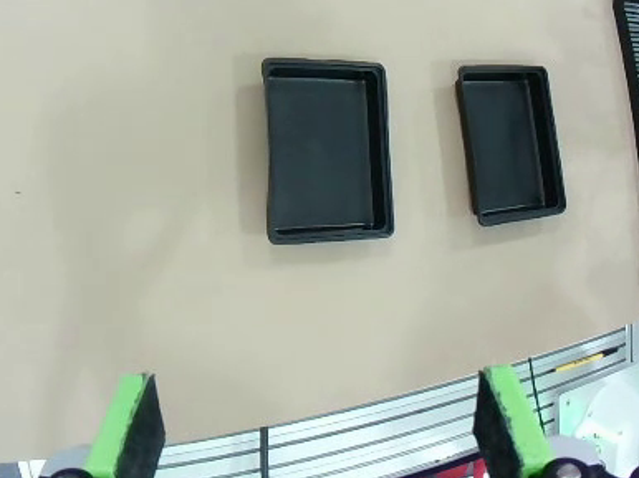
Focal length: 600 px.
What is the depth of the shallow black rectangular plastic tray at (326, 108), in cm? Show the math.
Actual span ≈ 12.8 cm
Edges: (269, 151), (388, 147)
Span in pixels = √((388 - 269)² + (151 - 147)²) = 119 px
Distance from the camera = focal length · actual span / span in pixels = 600 · 12.8 / 119 = 64.5 cm
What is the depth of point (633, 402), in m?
0.861
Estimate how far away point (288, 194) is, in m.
0.627
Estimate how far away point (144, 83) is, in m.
0.582
